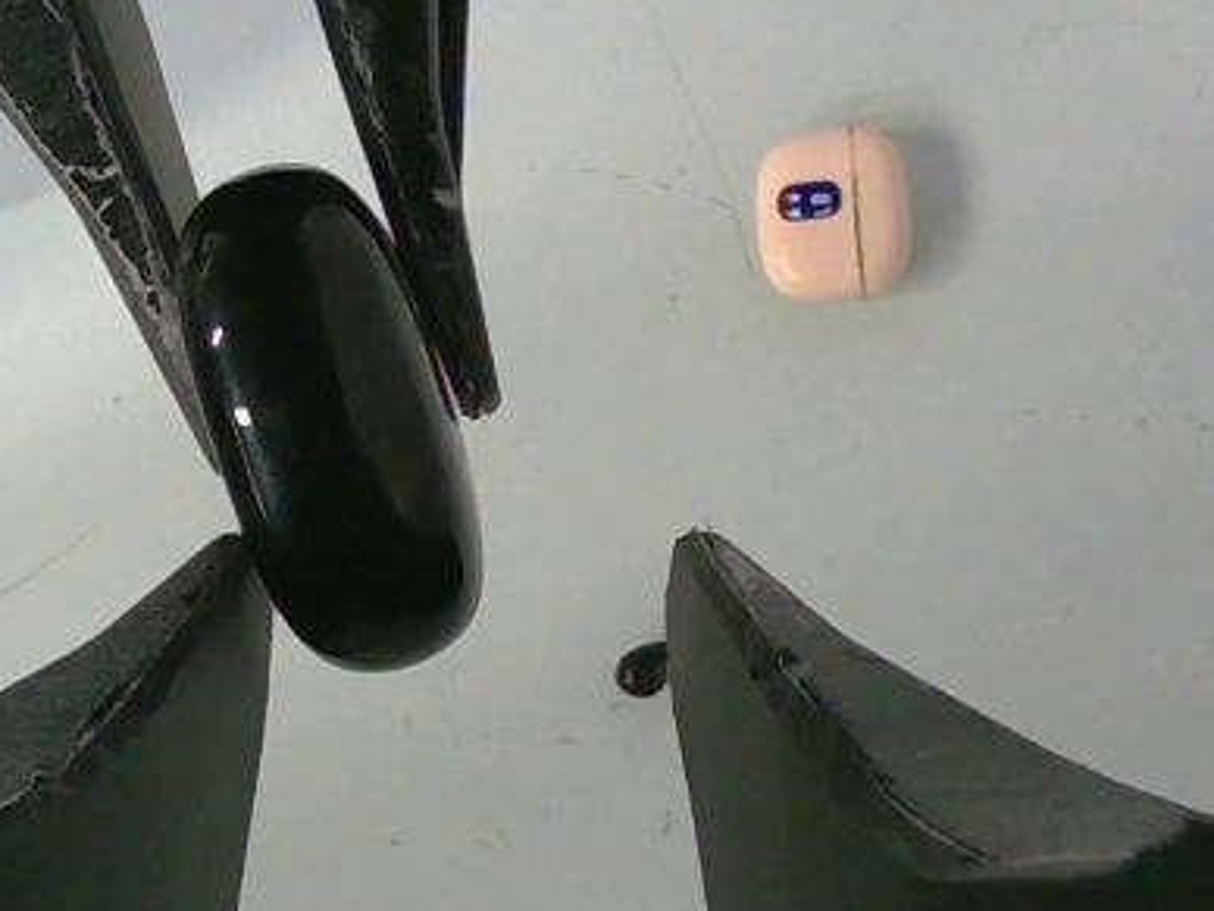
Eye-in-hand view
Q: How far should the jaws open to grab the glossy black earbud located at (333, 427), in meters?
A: 0.023 m.
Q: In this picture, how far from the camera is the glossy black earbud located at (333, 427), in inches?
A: 5.0 in.
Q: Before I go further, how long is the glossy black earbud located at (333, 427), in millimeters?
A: 51 mm.
